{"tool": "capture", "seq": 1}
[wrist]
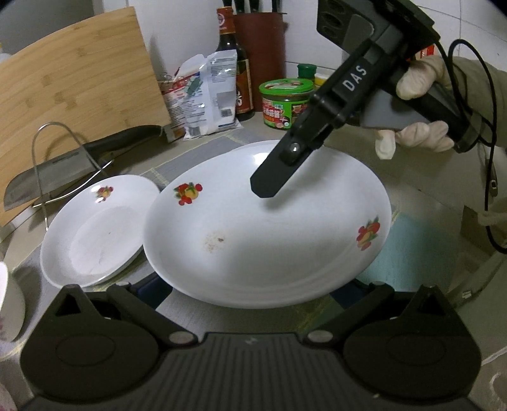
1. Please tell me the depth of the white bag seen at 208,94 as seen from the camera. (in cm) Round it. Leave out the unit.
38
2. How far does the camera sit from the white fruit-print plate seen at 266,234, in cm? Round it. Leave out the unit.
18
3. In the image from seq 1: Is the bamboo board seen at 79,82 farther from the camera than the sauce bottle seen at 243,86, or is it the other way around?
sauce bottle
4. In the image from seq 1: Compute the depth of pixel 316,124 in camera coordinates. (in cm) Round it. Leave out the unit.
11
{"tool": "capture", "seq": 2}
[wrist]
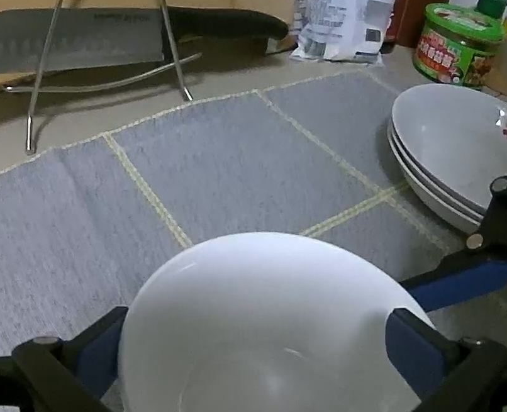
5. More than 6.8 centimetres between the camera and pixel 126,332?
Yes.
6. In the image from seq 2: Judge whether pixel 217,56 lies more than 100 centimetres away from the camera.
No.
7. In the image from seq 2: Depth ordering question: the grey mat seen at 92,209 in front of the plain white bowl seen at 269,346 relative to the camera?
No.
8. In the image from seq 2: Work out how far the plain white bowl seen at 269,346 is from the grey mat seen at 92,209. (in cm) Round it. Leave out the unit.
17
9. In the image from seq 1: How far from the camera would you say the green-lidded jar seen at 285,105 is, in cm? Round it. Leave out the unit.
38
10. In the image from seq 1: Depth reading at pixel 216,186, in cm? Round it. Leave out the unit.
22
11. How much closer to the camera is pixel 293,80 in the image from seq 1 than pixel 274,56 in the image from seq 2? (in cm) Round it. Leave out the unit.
9
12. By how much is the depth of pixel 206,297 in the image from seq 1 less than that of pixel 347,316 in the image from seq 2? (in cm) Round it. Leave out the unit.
7
